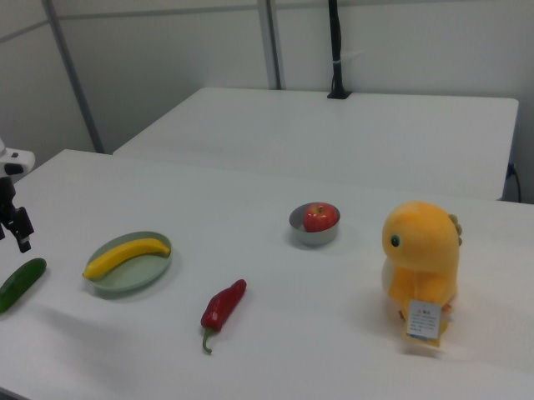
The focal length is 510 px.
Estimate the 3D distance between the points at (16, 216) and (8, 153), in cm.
12.4
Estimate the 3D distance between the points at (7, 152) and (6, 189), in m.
0.07
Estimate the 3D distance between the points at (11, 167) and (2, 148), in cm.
4.4
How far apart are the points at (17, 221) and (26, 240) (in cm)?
6.1
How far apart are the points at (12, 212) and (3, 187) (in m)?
0.05
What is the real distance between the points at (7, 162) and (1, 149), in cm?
3.1
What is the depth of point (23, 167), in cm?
98.1
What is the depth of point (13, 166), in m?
0.97
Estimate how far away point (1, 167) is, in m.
0.97
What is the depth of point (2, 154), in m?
0.98
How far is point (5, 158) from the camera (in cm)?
97.3
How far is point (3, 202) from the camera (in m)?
1.00
